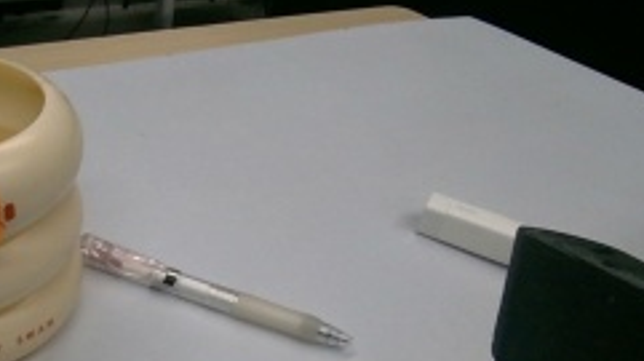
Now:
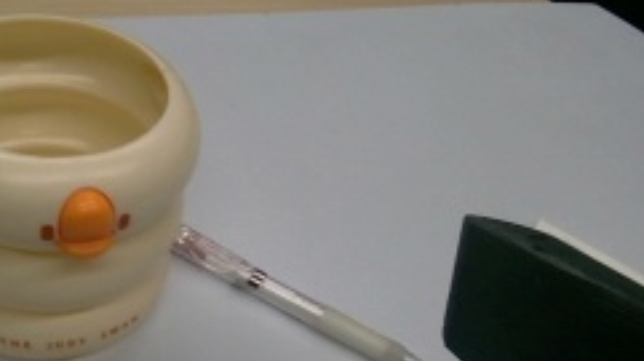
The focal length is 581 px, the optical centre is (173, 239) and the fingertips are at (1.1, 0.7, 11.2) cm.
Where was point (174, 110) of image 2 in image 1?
[52, 112]
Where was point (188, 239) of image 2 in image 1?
[101, 250]
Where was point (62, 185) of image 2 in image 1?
out of view
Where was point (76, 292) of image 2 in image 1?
out of view
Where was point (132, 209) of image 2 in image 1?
[17, 200]
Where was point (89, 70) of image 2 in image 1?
out of view
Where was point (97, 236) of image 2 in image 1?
out of view
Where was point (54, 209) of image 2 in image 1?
out of view
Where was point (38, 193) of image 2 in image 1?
out of view
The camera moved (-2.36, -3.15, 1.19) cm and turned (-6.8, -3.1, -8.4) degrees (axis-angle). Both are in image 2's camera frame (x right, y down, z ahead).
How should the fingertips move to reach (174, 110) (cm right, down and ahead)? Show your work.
In image 1: (52, 112)
Lens distortion: small
Without the rotation = (52, 112) rotated by (6.8, 3.1, 8.4) degrees = (106, 25)
Shift in y = 25 - 110 = -85 px
Pixels from centre = 25 - 239 = -214 px
Depth = (focal length × move down - pixels from centre × move ahead) / shift = (581 × (-3.15) - (-214) × 1.19) / (-85) = (-1830.15 - (-254.66)) / (-85) = -1575.49 / (-85) = 18.5 cm
Right of the camera = (x - centre x) × depth / focal length = (174 - 173) × 18.5 / 581 = 0.0 cm
Down from the camera = (y - centre y) × depth / focal length = (110 - 239) × 18.5 / 581 = -4.1 cm
From the fingertips = (right, down, depth) - fingertips = (0.0, -4.1, 18.5) - (1.1, 0.7, 11.2) = (-1.1, -4.8, 7.3) cm
Would the fingertips close on that exact spot? no
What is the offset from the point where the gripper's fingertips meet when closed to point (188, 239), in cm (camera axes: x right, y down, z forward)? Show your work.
In image 1: (101, 250)
Lens distortion: small
Without the rotation = (101, 250) rotated by (6.8, 3.1, 8.4) degrees = (137, 173)
Shift in y = 173 - 239 = -66 px
Pixels from centre = 173 - 239 = -66 px
Depth = (focal length × move down - pixels from centre × move ahead) / shift = (581 × (-3.15) - (-66) × 1.19) / (-66) = (-1830.15 - (-78.54)) / (-66) = -1751.61 / (-66) = 26.5 cm
Right of the camera = (x - centre x) × depth / focal length = (188 - 173) × 26.5 / 581 = 0.7 cm
Down from the camera = (y - centre y) × depth / focal length = (239 - 239) × 26.5 / 581 = 0.0 cm
From the fingertips = (right, down, depth) - fingertips = (0.7, 0.0, 26.5) - (1.1, 0.7, 11.2) = (-0.4, -0.7, 15.3) cm
Would the fingertips close on that exact spot? no
